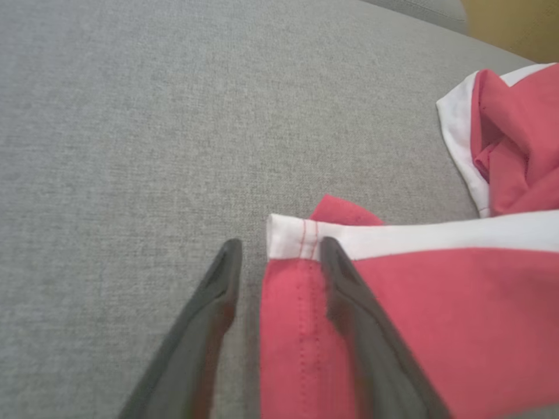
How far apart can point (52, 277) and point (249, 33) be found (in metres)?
0.18

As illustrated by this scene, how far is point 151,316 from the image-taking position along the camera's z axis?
98mm

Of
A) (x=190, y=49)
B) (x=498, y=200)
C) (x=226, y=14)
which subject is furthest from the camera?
(x=226, y=14)

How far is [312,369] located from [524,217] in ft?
0.33

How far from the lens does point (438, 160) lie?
0.581ft

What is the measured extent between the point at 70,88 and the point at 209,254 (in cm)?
10.6

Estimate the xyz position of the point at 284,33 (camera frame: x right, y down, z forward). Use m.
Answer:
(0.003, -0.125, 0.205)

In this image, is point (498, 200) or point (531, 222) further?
point (498, 200)

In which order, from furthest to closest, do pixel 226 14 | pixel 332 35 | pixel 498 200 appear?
pixel 332 35
pixel 226 14
pixel 498 200

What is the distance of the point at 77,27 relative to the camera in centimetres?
15.7

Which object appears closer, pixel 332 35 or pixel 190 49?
pixel 190 49

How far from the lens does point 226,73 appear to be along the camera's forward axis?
166mm

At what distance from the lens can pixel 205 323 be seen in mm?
71

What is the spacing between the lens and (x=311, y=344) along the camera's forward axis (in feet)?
0.29

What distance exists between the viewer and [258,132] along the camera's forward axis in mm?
149

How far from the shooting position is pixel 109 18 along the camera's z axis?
6.58 inches

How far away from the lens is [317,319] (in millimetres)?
94

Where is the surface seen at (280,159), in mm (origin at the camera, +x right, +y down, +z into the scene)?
(0, -25, 144)

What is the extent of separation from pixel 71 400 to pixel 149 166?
8.9 cm

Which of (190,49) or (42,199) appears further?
(190,49)

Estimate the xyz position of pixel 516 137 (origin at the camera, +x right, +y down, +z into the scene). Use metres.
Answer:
(0.128, -0.039, 0.151)

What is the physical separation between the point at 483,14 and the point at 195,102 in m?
0.70

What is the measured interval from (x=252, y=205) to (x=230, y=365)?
65 millimetres
